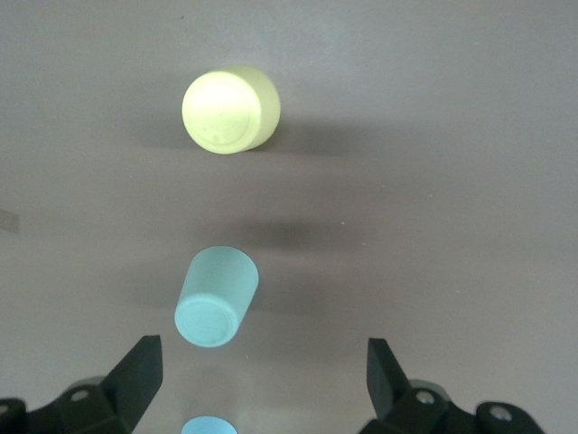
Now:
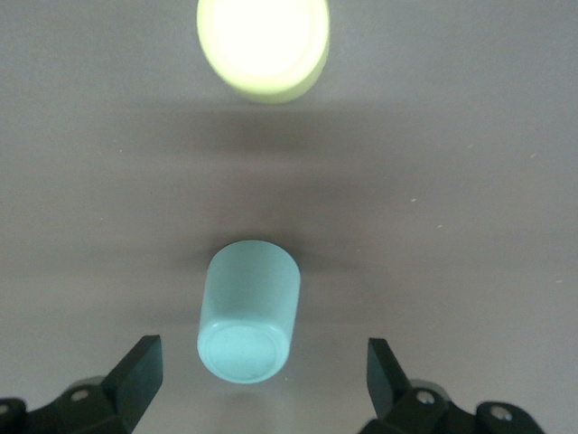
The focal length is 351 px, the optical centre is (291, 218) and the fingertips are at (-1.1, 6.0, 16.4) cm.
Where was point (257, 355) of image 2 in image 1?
[215, 326]
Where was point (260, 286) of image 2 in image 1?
[223, 278]
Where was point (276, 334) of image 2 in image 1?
[230, 313]
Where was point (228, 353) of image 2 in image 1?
[194, 323]
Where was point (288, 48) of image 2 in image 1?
[237, 128]
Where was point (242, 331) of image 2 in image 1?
[206, 308]
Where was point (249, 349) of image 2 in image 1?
[210, 321]
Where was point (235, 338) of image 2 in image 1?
[200, 313]
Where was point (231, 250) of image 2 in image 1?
[208, 251]
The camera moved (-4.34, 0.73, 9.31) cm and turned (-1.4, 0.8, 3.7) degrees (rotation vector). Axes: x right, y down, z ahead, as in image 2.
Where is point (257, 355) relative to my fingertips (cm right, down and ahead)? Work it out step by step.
Same point in image 1: (215, 326)
Lens distortion: small
Corrected for the turn = (215, 326) rotated by (1.4, -0.8, -3.7) degrees = (217, 322)
Disparity in x = 217 - 257 = -40 px
Pixels from centre = 217 - 291 = -74 px
Depth = (focal length · move right - pixels from centre · move ahead) / disparity = (351 · (-4.34) - (-74) · 9.31) / (-40) = (-1523.34 - (-688.94)) / (-40) = -834.4 / (-40) = 20.9 cm
Right of the camera = (x - centre x) · depth / focal length = (257 - 291) · 20.9 / 351 = -2.0 cm
Down from the camera = (y - centre y) · depth / focal length = (355 - 218) · 20.9 / 351 = 8.2 cm
Offset = (right, down, depth) - fingertips = (-2.0, 8.2, 20.9) - (-1.1, 6.0, 16.4) = (-0.9, 2.2, 4.5) cm
If I closed now, would that point be between the fingertips? no
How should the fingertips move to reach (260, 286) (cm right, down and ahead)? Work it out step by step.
Same point in image 1: (223, 278)
Lens distortion: small
Corrected for the turn = (223, 278) rotated by (1.4, -0.8, -3.7) degrees = (222, 274)
Disparity in x = 222 - 260 = -38 px
Pixels from centre = 222 - 291 = -69 px
Depth = (focal length · move right - pixels from centre · move ahead) / disparity = (351 · (-4.34) - (-69) · 9.31) / (-38) = (-1523.34 - (-642.39)) / (-38) = -880.95 / (-38) = 23.2 cm
Right of the camera = (x - centre x) · depth / focal length = (260 - 291) · 23.2 / 351 = -2.0 cm
Down from the camera = (y - centre y) · depth / focal length = (286 - 218) · 23.2 / 351 = 4.5 cm
Offset = (right, down, depth) - fingertips = (-2.0, 4.5, 23.2) - (-1.1, 6.0, 16.4) = (-0.9, -1.5, 6.8) cm
If I closed now, would that point be between the fingertips? no
